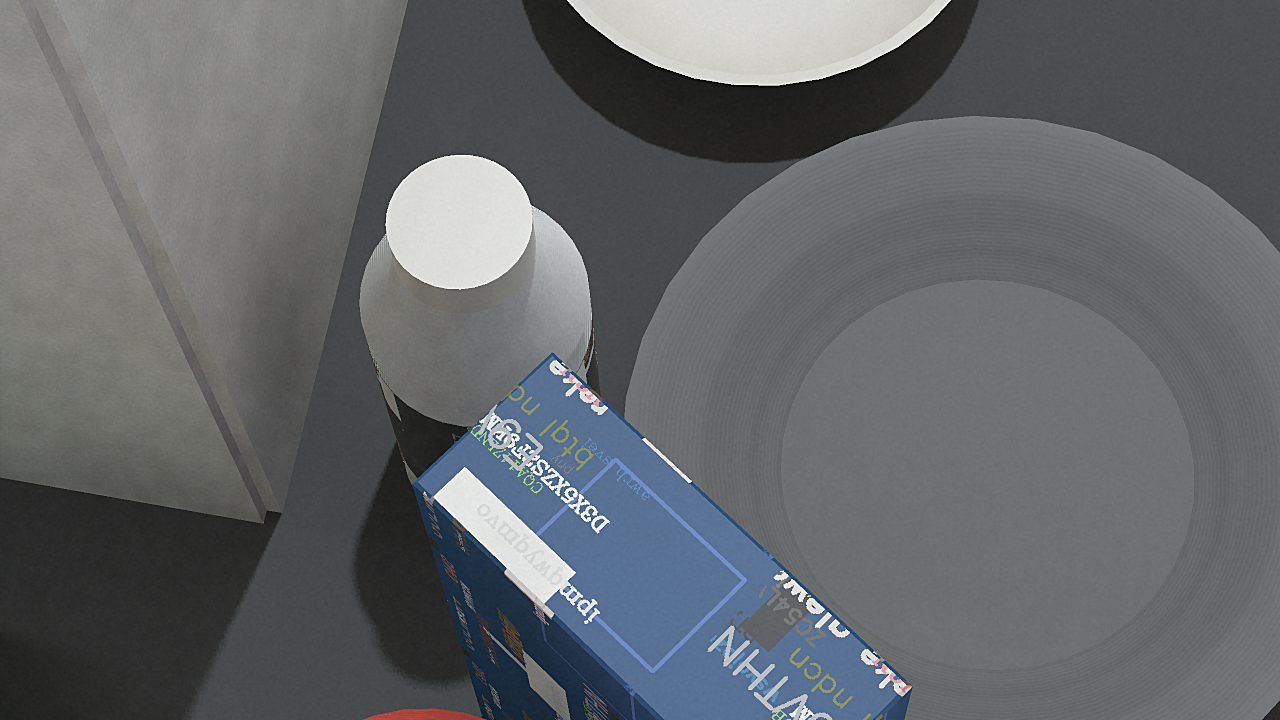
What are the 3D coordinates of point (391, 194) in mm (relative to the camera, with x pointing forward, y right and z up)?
(738, -64, 42)

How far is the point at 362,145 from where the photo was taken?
73.0 cm

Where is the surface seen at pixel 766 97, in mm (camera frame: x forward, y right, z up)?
(745, 33, 68)

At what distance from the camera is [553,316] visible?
2.009 ft

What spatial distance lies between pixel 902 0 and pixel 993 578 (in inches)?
6.01

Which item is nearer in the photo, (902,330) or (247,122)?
(247,122)

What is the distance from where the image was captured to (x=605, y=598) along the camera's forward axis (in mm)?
519

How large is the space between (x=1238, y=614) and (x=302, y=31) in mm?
256

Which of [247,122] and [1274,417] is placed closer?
[247,122]

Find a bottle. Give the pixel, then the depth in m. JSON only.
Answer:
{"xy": [468, 302], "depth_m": 0.590}

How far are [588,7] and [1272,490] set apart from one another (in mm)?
206

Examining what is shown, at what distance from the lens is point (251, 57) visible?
0.60 m

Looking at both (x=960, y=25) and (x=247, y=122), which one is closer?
(x=247, y=122)

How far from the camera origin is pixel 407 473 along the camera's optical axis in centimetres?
70.5

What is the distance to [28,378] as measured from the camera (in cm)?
63.5

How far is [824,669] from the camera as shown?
0.51m

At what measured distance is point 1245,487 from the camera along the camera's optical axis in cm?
69.4

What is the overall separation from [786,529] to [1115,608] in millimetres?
81
